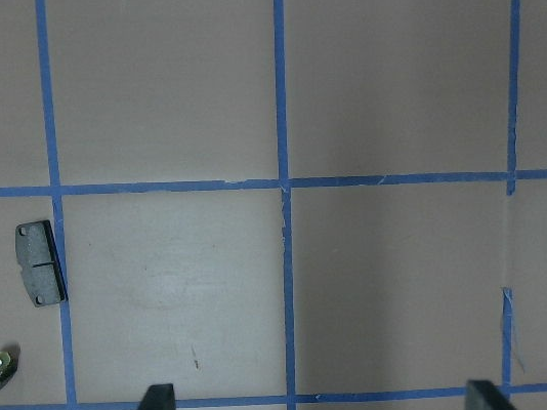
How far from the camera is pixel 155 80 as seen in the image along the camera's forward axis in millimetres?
494

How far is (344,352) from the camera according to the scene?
518mm

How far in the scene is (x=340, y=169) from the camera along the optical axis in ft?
1.653

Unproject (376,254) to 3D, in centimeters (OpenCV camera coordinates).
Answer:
(11.1, 5.4, 51.1)

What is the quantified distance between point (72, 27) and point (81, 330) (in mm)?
316

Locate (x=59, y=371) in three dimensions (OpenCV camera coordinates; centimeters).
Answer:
(-23.3, 18.2, 51.5)

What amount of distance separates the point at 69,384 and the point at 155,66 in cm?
35.5

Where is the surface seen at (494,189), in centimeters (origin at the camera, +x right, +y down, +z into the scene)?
(23.7, -1.7, 50.7)

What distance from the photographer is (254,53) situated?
49.4 cm

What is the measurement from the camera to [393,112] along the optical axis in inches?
19.69

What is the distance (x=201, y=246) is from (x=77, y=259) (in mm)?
132

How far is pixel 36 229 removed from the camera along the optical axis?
0.495 metres

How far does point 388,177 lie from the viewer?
505mm

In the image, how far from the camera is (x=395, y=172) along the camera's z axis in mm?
505

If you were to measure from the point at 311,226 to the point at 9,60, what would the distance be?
353 millimetres

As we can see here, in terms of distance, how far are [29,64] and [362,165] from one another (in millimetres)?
357

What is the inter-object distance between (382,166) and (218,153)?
6.84 inches

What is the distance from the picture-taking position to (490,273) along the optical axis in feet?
1.686
